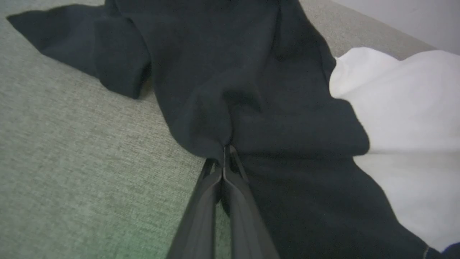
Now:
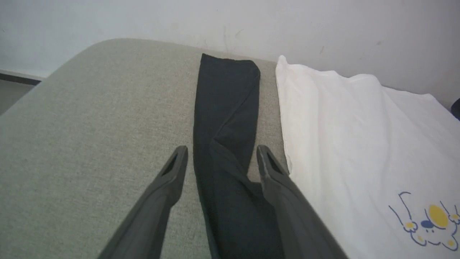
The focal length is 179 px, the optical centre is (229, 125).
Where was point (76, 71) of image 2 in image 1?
out of view
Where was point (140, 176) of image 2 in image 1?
[41, 130]
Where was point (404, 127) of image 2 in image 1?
out of view
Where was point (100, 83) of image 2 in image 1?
out of view
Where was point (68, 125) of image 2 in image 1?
out of view
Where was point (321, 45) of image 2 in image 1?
out of view
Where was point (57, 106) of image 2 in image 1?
out of view
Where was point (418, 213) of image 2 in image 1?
out of view
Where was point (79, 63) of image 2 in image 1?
out of view
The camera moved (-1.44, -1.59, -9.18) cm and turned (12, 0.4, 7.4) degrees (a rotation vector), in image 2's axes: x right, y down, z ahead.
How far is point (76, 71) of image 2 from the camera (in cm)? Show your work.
Match in image 1: out of view, so can't triangulate
Estimated depth ≈ 30.1 cm
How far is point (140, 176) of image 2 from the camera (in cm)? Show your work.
Match in image 1: (41, 130)
Lens distortion: too large to triangulate
Estimated depth ≈ 18.5 cm
